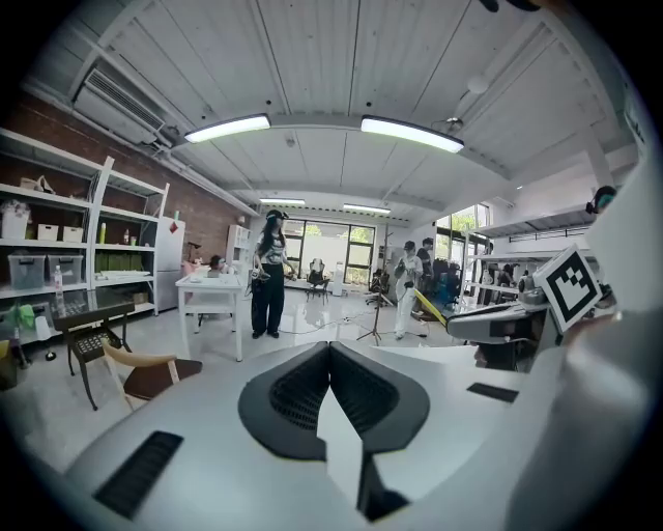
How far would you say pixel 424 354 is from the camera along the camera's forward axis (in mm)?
519

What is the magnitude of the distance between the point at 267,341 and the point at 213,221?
139.81 inches

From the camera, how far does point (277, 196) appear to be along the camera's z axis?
165.17 inches

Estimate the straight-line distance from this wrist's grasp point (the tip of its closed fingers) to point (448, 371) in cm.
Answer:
57.5

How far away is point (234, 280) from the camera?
4.936 ft

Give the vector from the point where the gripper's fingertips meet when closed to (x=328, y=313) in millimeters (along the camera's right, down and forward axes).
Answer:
(-10, 947, 3185)

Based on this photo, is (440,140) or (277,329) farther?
(277,329)

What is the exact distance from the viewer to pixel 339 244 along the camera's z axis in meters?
4.604

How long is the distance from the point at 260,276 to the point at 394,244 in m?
4.080

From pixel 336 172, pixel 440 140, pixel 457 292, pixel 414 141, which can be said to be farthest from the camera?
pixel 457 292

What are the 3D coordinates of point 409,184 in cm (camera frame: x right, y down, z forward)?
(171.4, -177.4, 287.7)

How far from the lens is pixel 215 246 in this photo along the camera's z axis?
145.22 inches

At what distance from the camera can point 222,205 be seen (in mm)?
3723

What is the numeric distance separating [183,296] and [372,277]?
4298 mm

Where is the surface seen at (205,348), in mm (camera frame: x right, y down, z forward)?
(-1370, 907, 1354)

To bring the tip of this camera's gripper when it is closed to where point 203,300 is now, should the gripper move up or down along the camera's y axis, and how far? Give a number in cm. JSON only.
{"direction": "down", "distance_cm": 27.4}

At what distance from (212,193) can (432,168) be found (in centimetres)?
489.3

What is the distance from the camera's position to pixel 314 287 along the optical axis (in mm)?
4122

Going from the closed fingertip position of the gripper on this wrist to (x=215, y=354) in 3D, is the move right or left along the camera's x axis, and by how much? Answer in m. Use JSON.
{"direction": "left", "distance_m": 1.216}

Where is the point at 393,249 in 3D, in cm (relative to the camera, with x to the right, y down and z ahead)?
(191.7, -54.0, 445.7)

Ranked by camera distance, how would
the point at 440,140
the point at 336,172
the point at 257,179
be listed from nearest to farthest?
the point at 440,140 → the point at 336,172 → the point at 257,179

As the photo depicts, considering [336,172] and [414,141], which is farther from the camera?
[336,172]

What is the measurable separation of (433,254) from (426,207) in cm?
191.6

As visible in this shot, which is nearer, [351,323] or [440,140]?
[440,140]

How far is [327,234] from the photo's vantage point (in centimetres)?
461.7

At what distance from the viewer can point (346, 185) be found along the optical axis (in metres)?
3.363

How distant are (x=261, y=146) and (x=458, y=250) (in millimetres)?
6306
